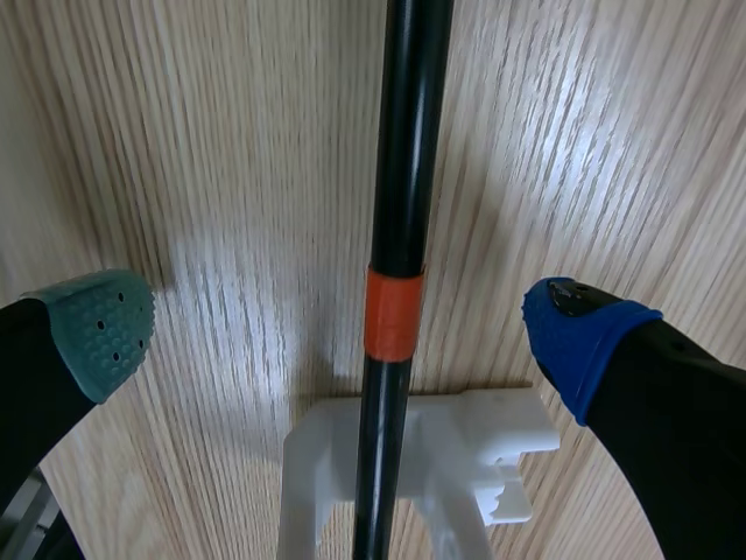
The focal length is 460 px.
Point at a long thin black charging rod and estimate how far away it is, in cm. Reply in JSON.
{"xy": [417, 23], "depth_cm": 7.3}
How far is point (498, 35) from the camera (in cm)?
9.8
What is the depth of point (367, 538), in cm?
12.6
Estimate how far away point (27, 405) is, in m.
0.074
